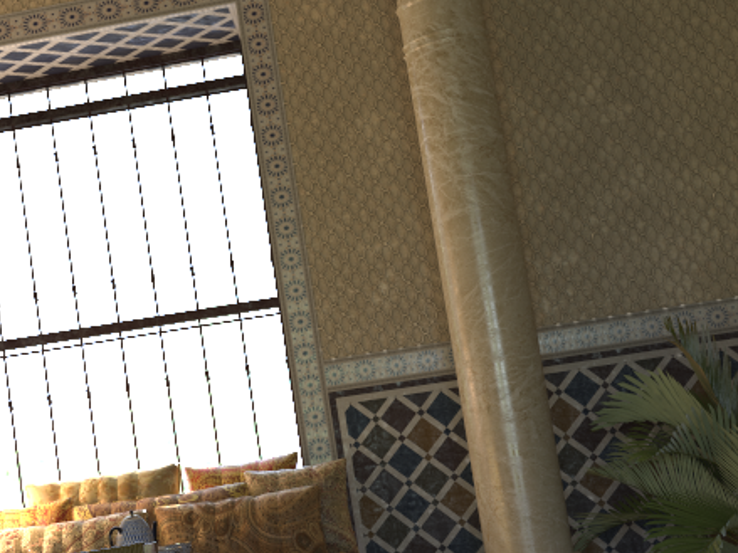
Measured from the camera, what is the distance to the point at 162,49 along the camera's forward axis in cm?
1217

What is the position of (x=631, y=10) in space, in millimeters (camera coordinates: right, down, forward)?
(1879, -1922, 11253)

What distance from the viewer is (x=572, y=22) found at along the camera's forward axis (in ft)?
37.0

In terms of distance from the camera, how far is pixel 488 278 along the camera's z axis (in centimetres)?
1010

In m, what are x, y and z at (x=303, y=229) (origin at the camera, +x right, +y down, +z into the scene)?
(-0.49, -0.35, 11.12)

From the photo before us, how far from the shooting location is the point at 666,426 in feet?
33.4

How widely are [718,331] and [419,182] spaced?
7.78 feet

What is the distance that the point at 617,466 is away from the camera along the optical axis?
1019 cm

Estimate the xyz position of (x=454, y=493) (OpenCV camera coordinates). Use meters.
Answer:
(0.61, 1.57, 10.85)

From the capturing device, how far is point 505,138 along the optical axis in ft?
36.6

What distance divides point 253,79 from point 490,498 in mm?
3620

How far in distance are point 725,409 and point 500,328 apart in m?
1.59

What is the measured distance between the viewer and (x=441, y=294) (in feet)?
36.1

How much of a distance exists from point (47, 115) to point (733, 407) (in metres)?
5.95

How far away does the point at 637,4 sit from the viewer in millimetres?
11269

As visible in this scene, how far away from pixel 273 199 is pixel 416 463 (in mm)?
2217

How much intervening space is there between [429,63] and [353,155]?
1130 mm

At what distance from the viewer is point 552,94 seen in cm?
1120
